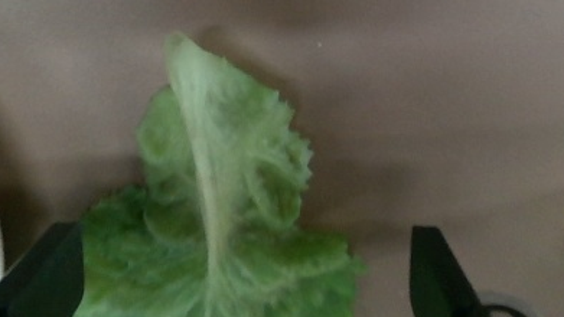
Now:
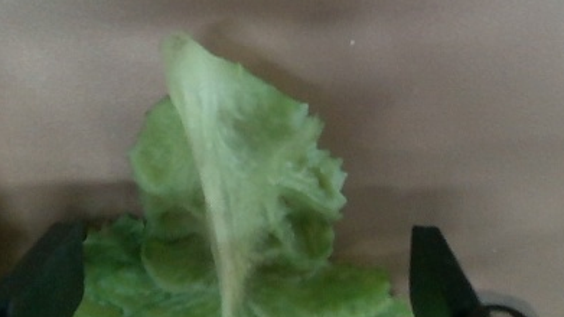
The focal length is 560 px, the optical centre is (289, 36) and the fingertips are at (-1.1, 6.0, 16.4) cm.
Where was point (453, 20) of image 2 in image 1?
[411, 27]
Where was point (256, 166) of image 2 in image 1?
[236, 140]
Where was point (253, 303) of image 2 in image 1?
[234, 255]
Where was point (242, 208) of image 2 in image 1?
[225, 175]
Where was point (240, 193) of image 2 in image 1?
[223, 162]
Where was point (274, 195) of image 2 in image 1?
[252, 166]
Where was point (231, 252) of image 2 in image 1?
[216, 211]
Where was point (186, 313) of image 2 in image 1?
[179, 267]
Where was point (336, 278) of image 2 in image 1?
[304, 241]
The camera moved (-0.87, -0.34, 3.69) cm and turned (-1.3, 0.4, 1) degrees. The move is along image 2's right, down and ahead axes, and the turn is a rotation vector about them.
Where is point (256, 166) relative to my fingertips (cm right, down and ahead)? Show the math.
In image 1: (236, 140)
Lens distortion: small
With the camera's turn undone = (236, 140) rotated by (1.3, -0.4, -1) degrees = (234, 128)
Shift in y = 128 - 166 = -38 px
Pixels from centre = 128 - 36 = 92 px
Depth = (focal length * move down - pixels from centre * move ahead) / shift = (560 * (-0.34) - 92 * 3.69) / (-38) = (-190.4 - 339.48) / (-38) = -529.88 / (-38) = 13.9 cm
Right of the camera = (x - centre x) * depth / focal length = (256 - 289) * 13.9 / 560 = -0.8 cm
Down from the camera = (y - centre y) * depth / focal length = (166 - 36) * 13.9 / 560 = 3.2 cm
Offset = (right, down, depth) - fingertips = (-0.8, 3.2, 13.9) - (-1.1, 6.0, 16.4) = (0.3, -2.8, -2.5) cm
Between the fingers? no
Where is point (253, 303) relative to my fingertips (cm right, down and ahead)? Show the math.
In image 1: (234, 255)
Lens distortion: small
With the camera's turn undone = (234, 255) rotated by (1.3, -0.4, -1) degrees = (234, 242)
Shift in y = 242 - 303 = -61 px
Pixels from centre = 242 - 36 = 206 px
Depth = (focal length * move down - pixels from centre * move ahead) / shift = (560 * (-0.34) - 206 * 3.69) / (-61) = (-190.4 - 760.14) / (-61) = -950.54 / (-61) = 15.6 cm
Right of the camera = (x - centre x) * depth / focal length = (253 - 289) * 15.6 / 560 = -1.0 cm
Down from the camera = (y - centre y) * depth / focal length = (303 - 36) * 15.6 / 560 = 7.4 cm
Offset = (right, down, depth) - fingertips = (-1.0, 7.4, 15.6) - (-1.1, 6.0, 16.4) = (0.1, 1.4, -0.8) cm
Between the fingers? maybe
